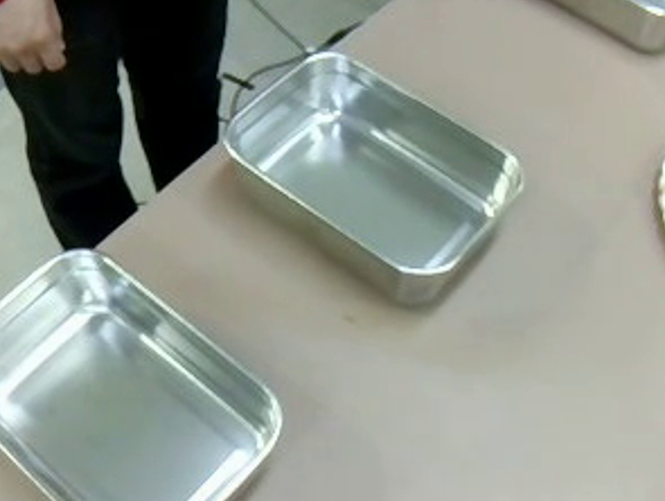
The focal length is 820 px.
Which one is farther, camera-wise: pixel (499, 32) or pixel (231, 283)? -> pixel (499, 32)
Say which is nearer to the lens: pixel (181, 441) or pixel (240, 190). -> pixel (181, 441)
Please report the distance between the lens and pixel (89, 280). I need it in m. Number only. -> 0.498
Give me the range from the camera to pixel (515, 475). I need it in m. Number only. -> 0.482
